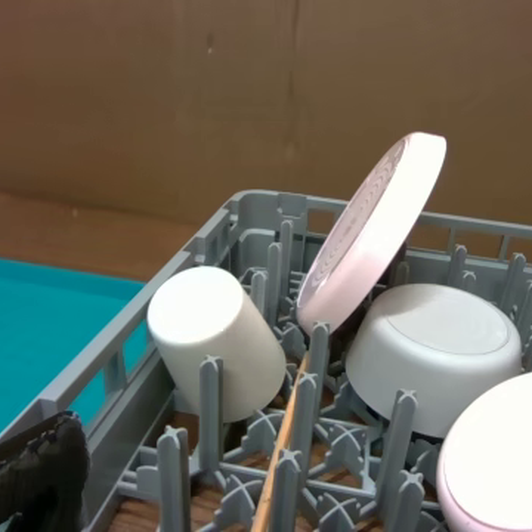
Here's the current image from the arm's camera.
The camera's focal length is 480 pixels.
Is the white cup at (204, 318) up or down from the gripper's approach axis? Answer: To aim directly at the white cup at (204, 318), the end effector must shift, in its own frame, down.
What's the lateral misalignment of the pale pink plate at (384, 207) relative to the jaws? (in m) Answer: The side-to-side move that centers the gripper on the pale pink plate at (384, 207) is 0.042 meters to the right.
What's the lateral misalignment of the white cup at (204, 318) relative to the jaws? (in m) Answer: The side-to-side move that centers the gripper on the white cup at (204, 318) is 0.061 meters to the left.
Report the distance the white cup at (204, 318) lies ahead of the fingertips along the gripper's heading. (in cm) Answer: The remaining forward travel before the fingers are even with the white cup at (204, 318) is 15.7 centimeters.
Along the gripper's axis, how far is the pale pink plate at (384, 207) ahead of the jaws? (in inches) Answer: The remaining forward travel before the fingers are even with the pale pink plate at (384, 207) is 8.3 inches.
